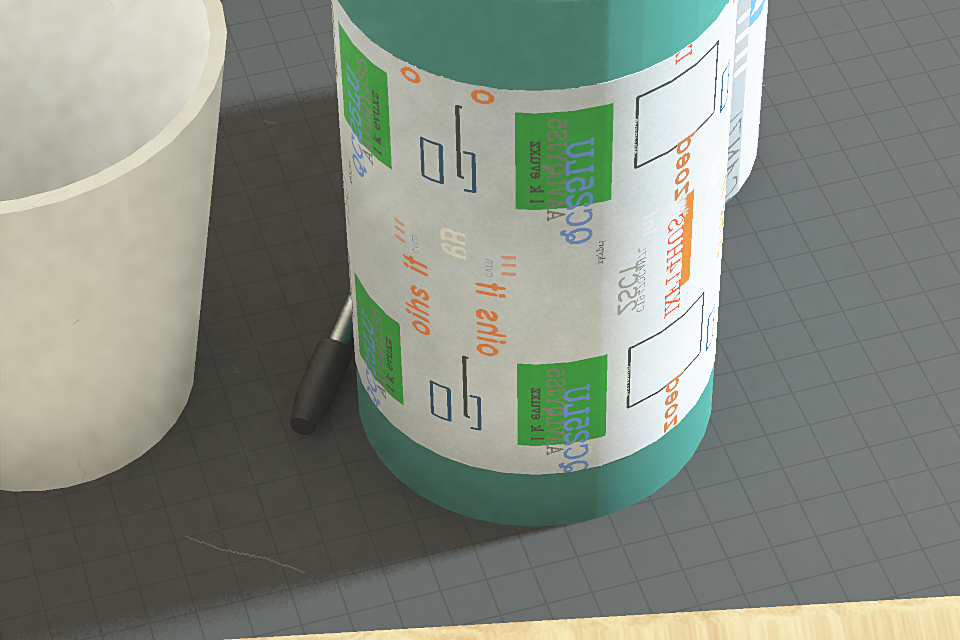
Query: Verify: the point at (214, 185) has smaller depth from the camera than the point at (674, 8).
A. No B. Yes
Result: A
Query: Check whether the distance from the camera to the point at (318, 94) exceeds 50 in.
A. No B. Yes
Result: A
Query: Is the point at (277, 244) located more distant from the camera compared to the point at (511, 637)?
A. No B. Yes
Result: B
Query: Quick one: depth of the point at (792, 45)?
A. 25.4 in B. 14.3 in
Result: A
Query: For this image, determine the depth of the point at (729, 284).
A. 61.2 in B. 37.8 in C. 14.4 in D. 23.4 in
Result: D
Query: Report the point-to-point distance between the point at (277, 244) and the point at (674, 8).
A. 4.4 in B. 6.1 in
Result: B
